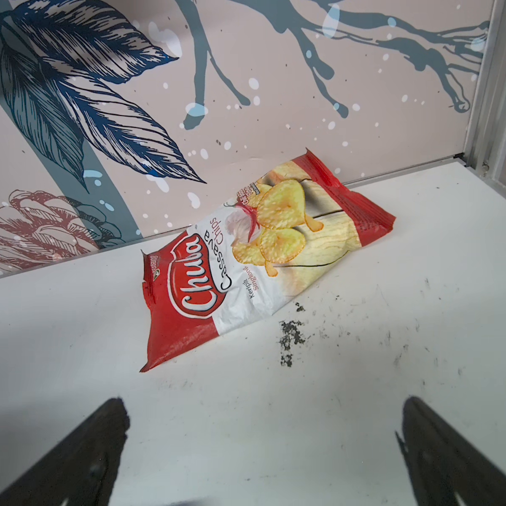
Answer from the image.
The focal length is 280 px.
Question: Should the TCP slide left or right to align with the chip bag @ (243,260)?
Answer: Going by the photo, left.

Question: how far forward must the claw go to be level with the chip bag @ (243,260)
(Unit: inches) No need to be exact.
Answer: 8 inches along the approach axis.

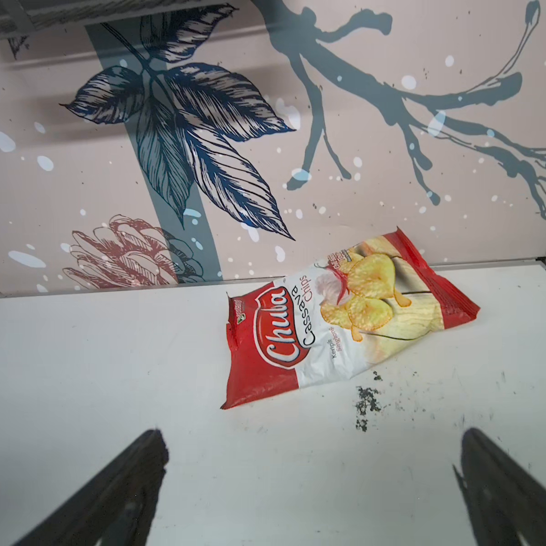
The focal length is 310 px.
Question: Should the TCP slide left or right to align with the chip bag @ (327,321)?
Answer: Going by the photo, right.

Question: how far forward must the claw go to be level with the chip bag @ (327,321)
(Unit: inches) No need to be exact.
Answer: 9 inches along the approach axis.

